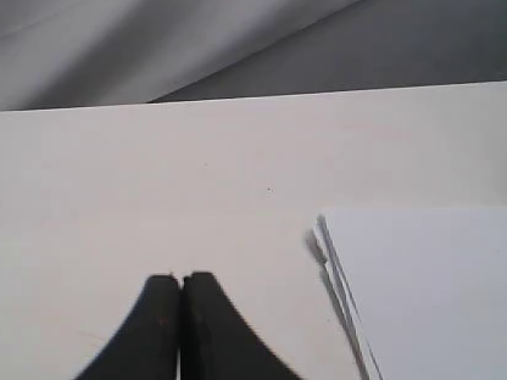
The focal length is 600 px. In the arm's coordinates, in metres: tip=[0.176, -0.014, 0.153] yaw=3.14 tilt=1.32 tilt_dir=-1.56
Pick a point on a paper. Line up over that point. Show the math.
Paper: pixel (466, 330)
Spot straight below the gripper: below the image
Gap right in the image ≈ 0.169 m
Gap up in the image ≈ 0.172 m
Image right, in the arm's axes = (cos(yaw), sin(yaw)) = (cos(3.14), sin(3.14)) = (-1.000, 0.002)
Image up, in the arm's axes = (-sin(yaw), cos(yaw)) = (-0.002, -1.000)
Move = gap right × image right + gap up × image up = 0.169 × (-1.000, 0.002) + 0.172 × (-0.002, -1.000) = (-0.169, -0.172) m
Goal = tip + move = (0.176, -0.014) + (-0.169, -0.172) = (0.007, -0.186) m
Length of the move = √((-0.169)² + (-0.172)²) = 0.241 m
Lined up already (within 0.02 m)? 0.241 ≥ 0.02, so no
